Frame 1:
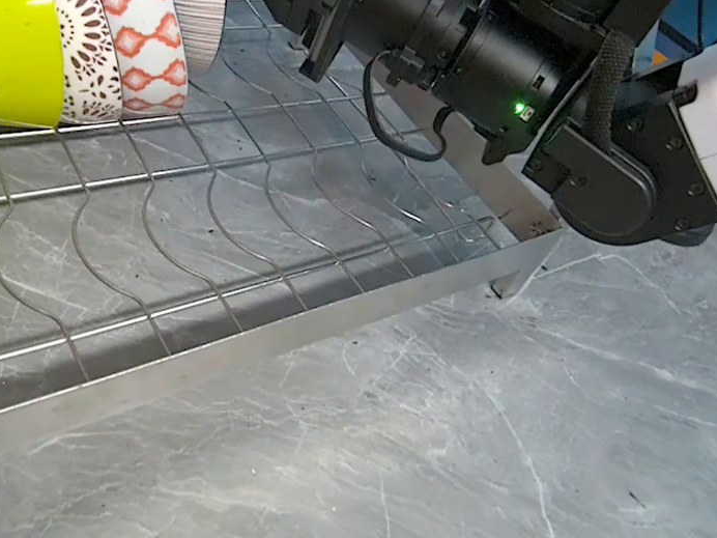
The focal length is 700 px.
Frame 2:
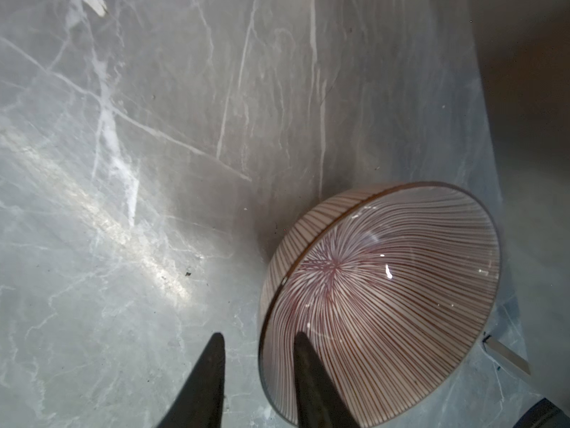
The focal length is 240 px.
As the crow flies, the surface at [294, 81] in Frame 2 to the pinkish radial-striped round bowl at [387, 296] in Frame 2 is 12.6 cm.
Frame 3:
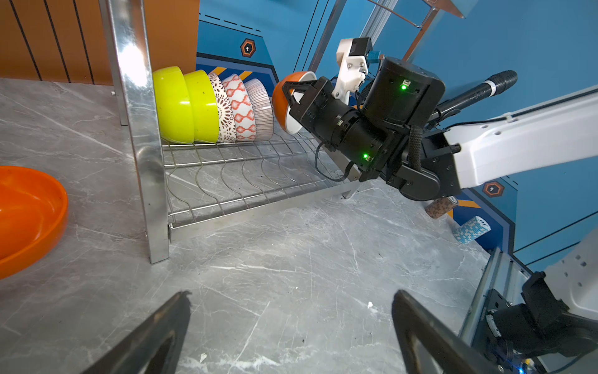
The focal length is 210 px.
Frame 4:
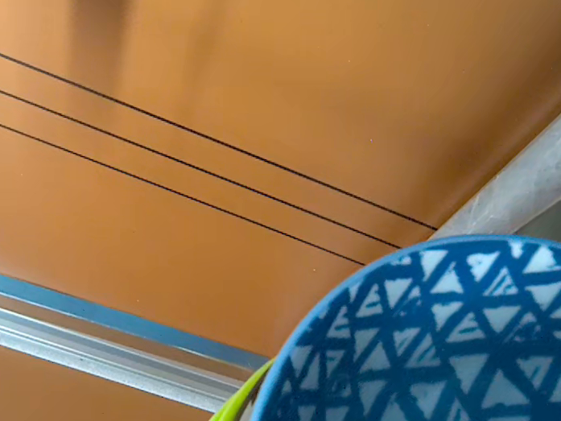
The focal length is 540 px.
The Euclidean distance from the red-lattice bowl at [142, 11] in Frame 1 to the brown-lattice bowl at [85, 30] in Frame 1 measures 3.2 cm.
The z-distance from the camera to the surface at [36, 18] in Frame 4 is 33.5 cm.
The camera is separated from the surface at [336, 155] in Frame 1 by 51.3 cm.
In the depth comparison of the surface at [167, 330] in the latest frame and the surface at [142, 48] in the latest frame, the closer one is the surface at [142, 48] in the latest frame.
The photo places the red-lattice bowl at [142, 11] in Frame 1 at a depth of 33.0 cm.
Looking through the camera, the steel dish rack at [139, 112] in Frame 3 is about 15.8 cm away.
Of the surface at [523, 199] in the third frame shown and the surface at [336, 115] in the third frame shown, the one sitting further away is the surface at [523, 199] in the third frame shown.
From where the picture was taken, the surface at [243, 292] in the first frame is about 39.6 cm away.
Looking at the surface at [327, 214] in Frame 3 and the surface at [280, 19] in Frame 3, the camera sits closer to the surface at [327, 214] in Frame 3.
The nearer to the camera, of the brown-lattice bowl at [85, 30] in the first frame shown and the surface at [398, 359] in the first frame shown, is the brown-lattice bowl at [85, 30] in the first frame shown.
